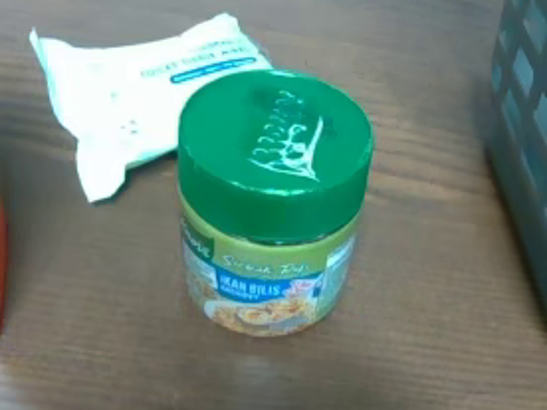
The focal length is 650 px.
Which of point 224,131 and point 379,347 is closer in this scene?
point 224,131

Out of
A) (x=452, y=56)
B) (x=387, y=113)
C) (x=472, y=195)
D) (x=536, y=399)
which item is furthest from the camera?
(x=452, y=56)

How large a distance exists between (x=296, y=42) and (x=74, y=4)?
0.451 ft

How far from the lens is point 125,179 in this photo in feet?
1.035

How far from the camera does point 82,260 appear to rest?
0.281 metres

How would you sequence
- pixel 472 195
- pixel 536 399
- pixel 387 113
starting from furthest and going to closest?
pixel 387 113 → pixel 472 195 → pixel 536 399

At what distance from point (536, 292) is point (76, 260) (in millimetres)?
201

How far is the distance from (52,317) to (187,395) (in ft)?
0.206

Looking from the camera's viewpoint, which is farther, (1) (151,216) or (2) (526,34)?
(1) (151,216)

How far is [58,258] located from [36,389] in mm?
61

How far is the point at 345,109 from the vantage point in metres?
0.229

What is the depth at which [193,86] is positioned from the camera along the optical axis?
31.3cm

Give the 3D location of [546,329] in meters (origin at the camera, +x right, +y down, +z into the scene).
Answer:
(0.119, 0.055, 0.266)

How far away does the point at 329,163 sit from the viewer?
8.21 inches

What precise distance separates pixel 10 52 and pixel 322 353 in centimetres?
25.0

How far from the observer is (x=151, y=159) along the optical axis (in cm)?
30.2

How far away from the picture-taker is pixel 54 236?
289 mm

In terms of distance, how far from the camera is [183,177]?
22.1cm

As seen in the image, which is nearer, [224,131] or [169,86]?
[224,131]

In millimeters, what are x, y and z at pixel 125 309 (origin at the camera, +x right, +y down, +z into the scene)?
(-57, 42, 264)

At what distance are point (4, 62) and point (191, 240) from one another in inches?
7.85

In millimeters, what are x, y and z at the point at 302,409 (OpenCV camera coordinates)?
(11, 76, 236)

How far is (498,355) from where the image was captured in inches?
10.06
